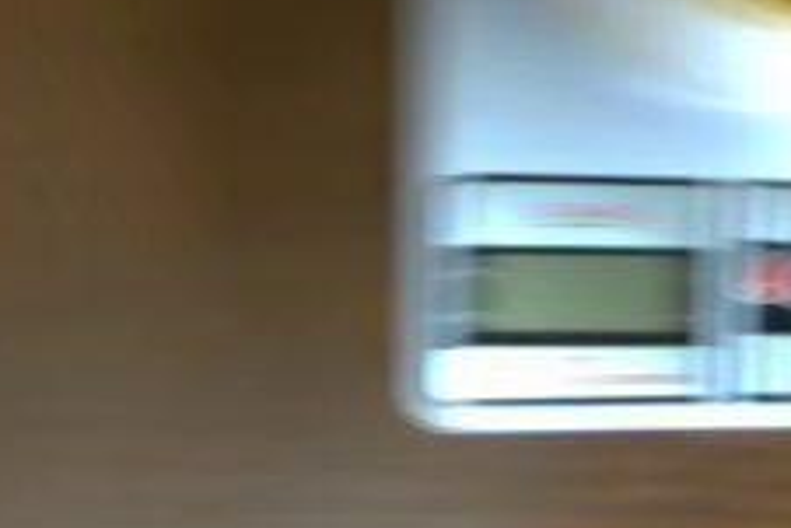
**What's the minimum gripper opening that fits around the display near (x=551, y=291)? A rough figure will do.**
2 cm.

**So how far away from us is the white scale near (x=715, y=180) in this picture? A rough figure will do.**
28 cm.

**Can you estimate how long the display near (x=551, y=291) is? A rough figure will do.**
5 cm.

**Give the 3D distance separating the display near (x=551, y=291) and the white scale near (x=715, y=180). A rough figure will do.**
5 cm.

